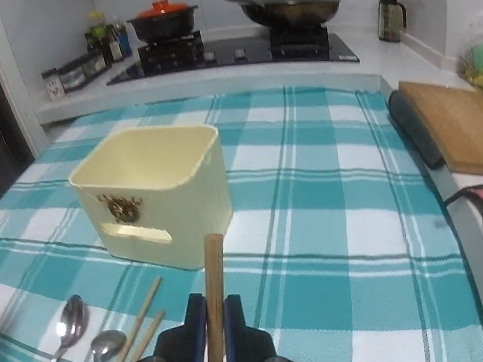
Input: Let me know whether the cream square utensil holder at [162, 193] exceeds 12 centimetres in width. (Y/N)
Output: Y
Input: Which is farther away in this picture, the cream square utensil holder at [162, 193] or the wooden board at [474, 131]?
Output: It's the wooden board.
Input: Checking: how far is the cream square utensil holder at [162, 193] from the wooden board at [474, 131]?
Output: It comes to 46.9 centimetres.
